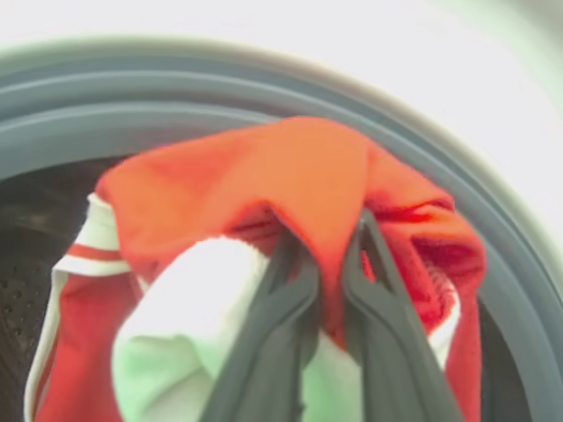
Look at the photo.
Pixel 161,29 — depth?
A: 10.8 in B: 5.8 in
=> B
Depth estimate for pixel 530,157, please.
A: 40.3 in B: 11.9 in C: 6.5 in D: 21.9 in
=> C
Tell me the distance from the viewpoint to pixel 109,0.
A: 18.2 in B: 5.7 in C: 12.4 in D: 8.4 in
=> B
